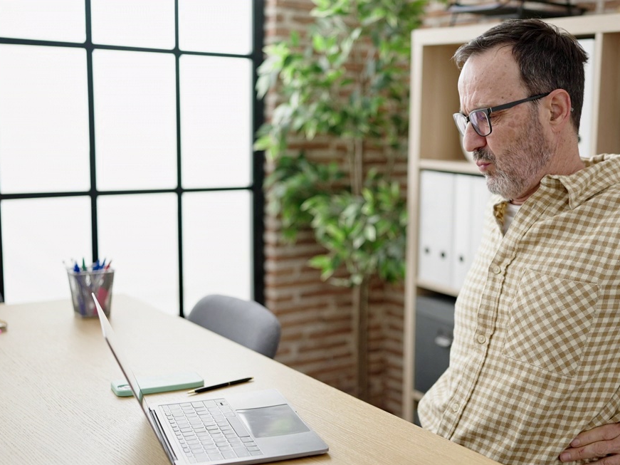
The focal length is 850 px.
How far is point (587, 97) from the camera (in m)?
2.508
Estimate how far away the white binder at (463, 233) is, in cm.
285.7
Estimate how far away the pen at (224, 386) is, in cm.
172.5
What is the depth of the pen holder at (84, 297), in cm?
230.3
